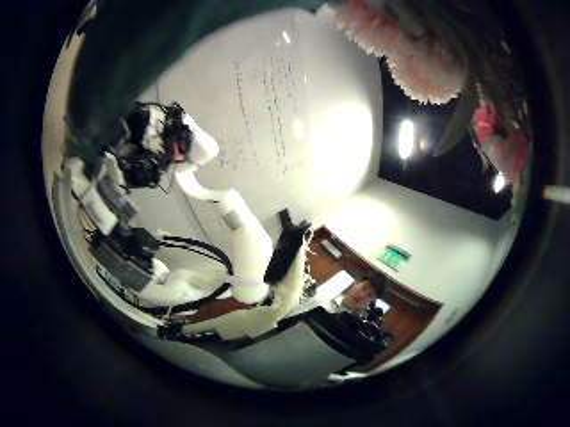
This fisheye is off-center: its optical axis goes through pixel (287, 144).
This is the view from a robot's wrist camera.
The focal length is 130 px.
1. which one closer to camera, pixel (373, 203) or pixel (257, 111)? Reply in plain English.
Pixel (257, 111) is nearer the lens.
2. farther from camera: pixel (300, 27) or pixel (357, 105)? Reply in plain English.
That would be pixel (357, 105).
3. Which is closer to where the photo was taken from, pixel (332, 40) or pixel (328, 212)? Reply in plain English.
Going with pixel (332, 40).
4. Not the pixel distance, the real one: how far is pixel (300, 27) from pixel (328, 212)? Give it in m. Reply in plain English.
Around 2.22m, point to point.
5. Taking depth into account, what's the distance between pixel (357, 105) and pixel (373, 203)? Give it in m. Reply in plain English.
It's about 1.41m.
